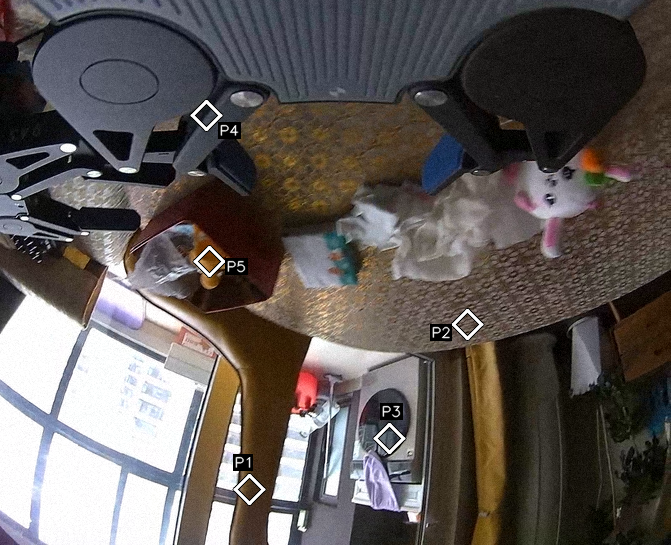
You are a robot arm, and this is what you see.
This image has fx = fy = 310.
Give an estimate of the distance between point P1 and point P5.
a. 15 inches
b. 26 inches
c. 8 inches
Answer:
b
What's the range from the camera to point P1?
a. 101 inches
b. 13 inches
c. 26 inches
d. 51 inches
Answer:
c
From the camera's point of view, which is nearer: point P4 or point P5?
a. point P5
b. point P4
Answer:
b
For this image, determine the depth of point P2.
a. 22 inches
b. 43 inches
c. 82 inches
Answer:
a
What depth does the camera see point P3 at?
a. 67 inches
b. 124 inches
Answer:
a
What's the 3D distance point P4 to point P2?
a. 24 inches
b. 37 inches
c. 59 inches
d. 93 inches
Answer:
a
